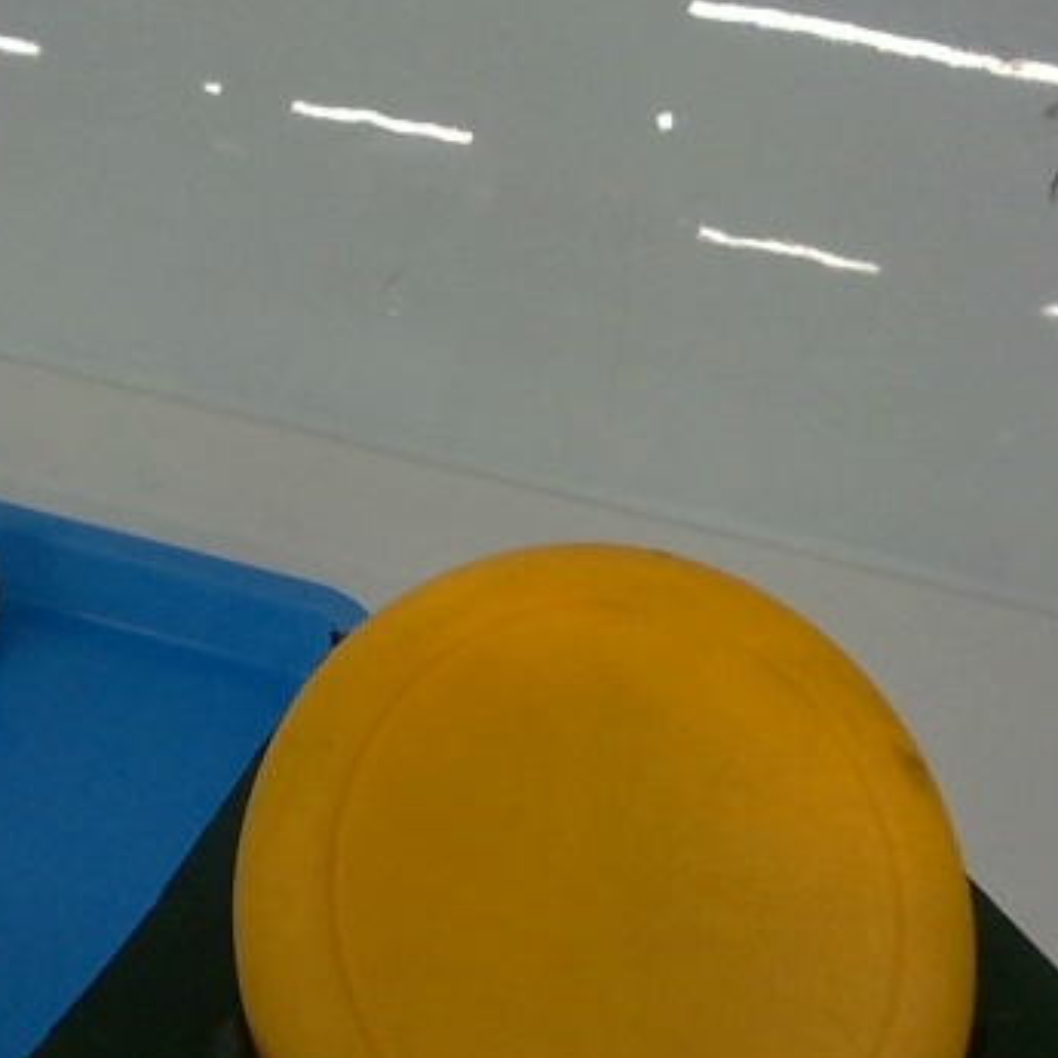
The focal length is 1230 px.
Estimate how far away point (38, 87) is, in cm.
60.9
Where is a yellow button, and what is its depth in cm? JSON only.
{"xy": [608, 844], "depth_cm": 6.8}
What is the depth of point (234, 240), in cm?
61.4
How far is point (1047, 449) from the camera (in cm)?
58.6
